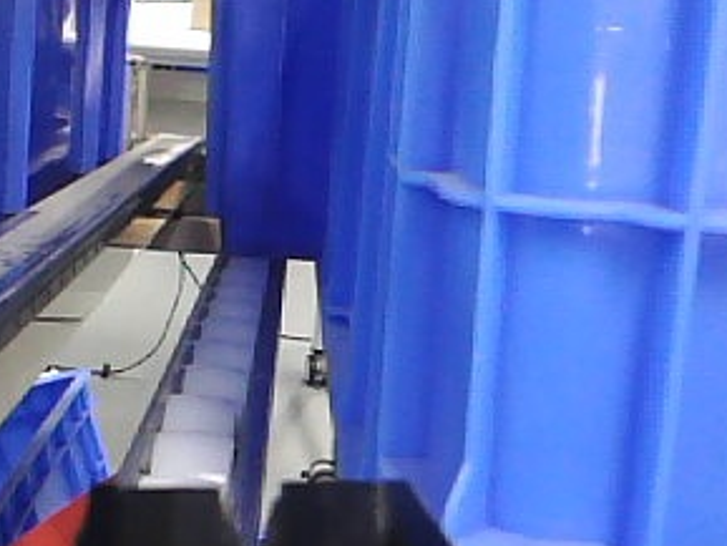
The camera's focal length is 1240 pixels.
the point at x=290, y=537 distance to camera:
100 millimetres.
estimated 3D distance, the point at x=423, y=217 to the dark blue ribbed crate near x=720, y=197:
54 millimetres.
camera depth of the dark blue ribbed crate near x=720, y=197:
200 millimetres.
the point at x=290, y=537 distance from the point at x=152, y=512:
12 millimetres.
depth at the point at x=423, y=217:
231 millimetres.
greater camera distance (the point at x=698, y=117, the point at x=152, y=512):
The point at x=698, y=117.
